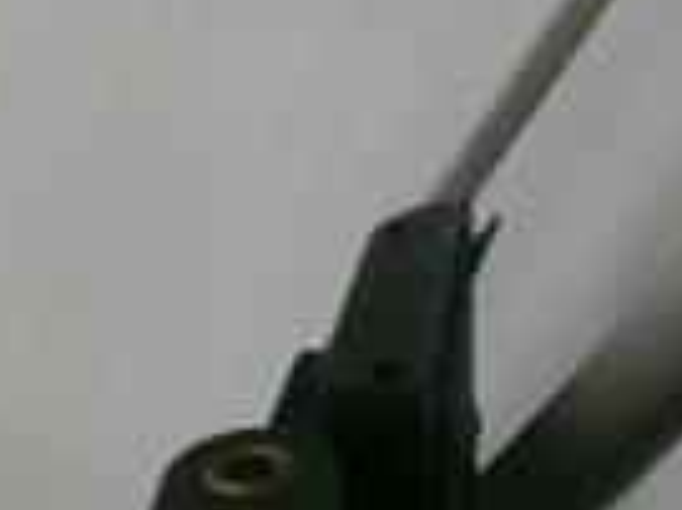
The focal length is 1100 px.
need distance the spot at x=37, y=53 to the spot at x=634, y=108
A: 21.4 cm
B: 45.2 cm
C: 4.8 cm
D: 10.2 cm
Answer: A
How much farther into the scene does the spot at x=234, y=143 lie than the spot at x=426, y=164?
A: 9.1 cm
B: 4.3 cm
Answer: B
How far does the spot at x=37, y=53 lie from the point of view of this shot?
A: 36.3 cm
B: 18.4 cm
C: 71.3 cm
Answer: A
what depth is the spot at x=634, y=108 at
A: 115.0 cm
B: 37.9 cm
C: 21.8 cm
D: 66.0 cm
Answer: C
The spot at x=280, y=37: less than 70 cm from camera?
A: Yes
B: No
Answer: A
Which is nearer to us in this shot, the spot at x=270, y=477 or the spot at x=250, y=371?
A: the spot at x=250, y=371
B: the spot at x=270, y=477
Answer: B
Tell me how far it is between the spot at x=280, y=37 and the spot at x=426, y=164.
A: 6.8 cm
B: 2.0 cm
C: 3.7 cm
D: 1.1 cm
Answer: A
